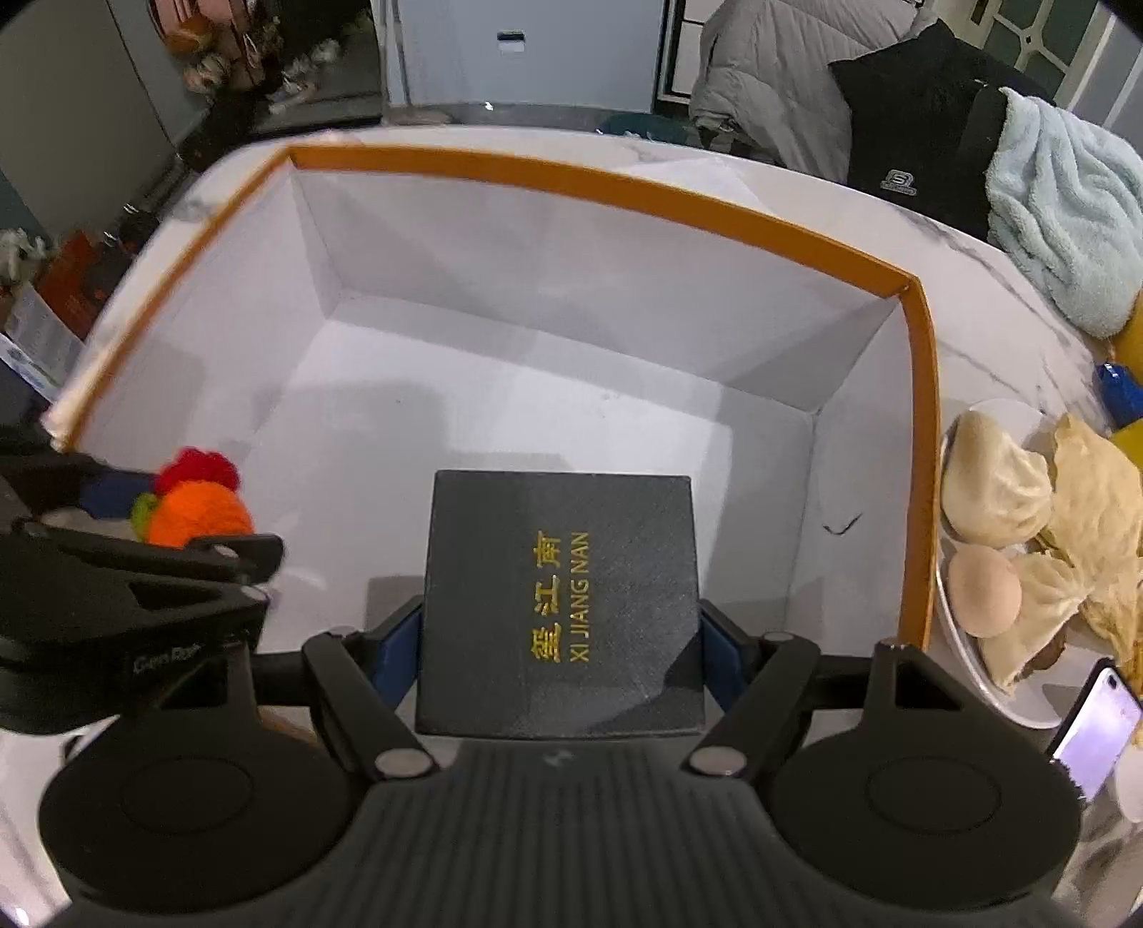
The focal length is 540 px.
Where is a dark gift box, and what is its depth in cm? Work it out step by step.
Pixel: (561, 600)
Opposite edges: (424, 603), (698, 609)
Span in the image = sqrt((698 - 424)**2 + (609 - 603)**2) = 274 px
Real span ~ 6.2 cm
Depth = focal length * real span / span in the image = 540 * 6.2 / 274 = 12.2 cm
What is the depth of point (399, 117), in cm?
142.2
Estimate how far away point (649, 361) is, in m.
0.28
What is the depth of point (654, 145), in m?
0.38
